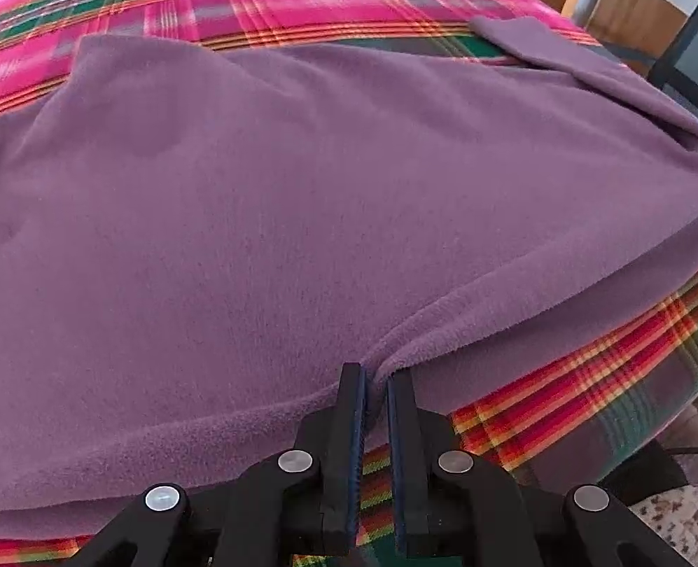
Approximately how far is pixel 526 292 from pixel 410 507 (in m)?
0.098

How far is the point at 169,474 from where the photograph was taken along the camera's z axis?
10.7cm

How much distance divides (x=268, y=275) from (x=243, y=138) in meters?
0.065

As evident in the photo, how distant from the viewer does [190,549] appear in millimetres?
63

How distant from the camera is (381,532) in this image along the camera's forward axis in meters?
0.112

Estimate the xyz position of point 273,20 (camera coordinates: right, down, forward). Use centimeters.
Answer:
(-5.9, -19.0, 26.7)

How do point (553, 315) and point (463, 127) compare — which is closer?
point (553, 315)

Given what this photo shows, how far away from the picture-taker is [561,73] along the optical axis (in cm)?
25.3

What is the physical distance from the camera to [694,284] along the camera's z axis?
0.569 ft

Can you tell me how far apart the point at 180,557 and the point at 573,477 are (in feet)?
0.403

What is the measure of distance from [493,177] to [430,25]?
195 mm

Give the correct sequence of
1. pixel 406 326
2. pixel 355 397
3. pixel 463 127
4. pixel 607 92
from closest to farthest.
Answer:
pixel 355 397
pixel 406 326
pixel 463 127
pixel 607 92

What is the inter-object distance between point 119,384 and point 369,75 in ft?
0.587

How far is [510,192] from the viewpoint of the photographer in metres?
0.174

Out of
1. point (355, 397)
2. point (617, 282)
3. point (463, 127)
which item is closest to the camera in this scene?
point (355, 397)

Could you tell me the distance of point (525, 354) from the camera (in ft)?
0.472

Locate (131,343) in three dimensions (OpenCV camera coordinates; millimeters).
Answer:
(-70, 19, 124)

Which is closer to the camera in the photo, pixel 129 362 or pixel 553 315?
pixel 129 362

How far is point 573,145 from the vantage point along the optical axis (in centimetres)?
19.9

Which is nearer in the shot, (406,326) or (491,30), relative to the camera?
(406,326)

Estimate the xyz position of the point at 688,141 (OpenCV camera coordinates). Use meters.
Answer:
(0.246, -0.102, 0.228)

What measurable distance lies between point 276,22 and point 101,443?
28.3 cm

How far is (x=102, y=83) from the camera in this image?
152 millimetres
